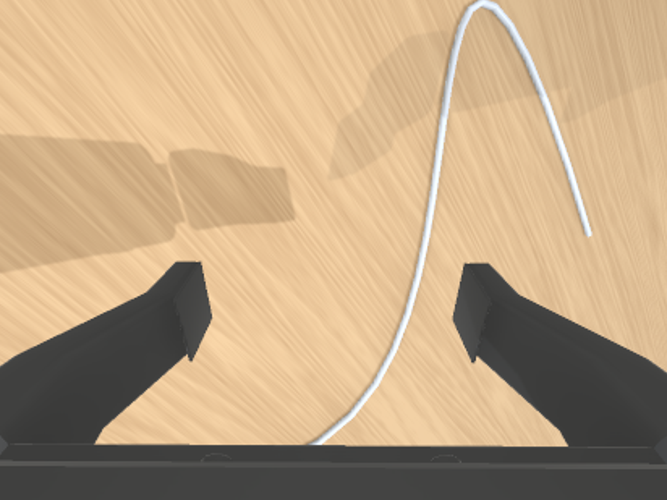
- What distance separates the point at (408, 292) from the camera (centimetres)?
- The camera is 20.6 centimetres from the point at (408, 292).
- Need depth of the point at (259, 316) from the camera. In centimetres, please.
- Around 17.7 centimetres.
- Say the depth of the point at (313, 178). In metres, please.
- Estimated at 0.169 metres.
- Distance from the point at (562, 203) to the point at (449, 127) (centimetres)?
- ~10.8 centimetres
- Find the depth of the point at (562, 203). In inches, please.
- The point at (562, 203) sits about 9.2 inches away.
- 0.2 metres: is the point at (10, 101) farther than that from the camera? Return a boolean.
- False
